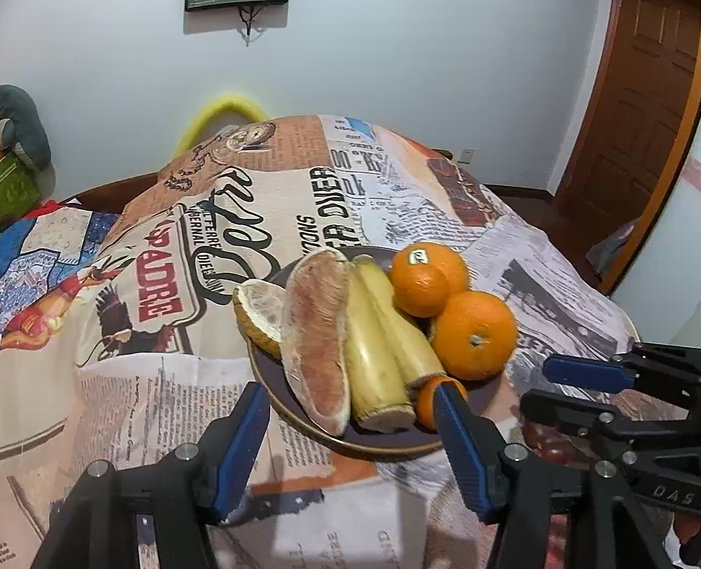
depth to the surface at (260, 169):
0.46 m
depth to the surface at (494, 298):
0.21 m
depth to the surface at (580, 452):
0.17 m
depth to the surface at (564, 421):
0.12 m
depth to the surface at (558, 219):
1.87 m
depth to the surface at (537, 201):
2.02 m
